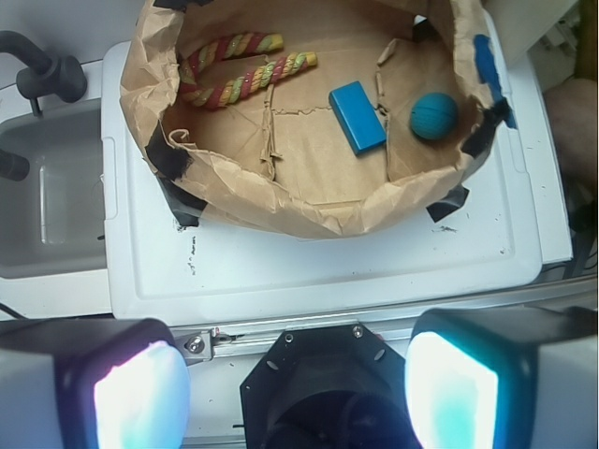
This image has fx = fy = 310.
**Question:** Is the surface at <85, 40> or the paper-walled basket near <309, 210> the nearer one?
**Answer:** The paper-walled basket near <309, 210>.

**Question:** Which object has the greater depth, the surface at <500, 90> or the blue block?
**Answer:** The blue block.

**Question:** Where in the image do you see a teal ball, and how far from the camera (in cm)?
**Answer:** <433, 116>, 25.4 centimetres

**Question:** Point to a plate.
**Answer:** Plate not visible.

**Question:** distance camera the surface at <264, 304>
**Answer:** 28.1 centimetres.

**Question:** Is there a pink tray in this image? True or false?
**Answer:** False.

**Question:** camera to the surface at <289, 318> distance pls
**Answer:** 27.9 centimetres.

